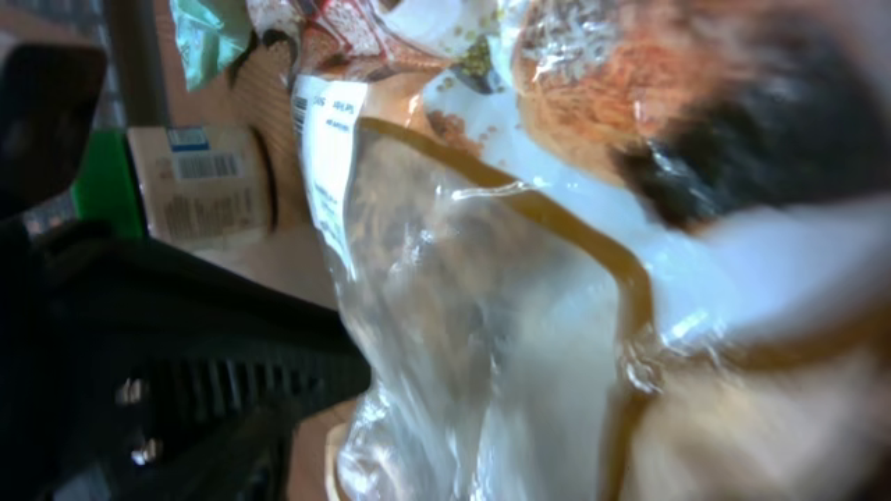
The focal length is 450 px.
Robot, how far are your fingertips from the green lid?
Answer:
7.6in
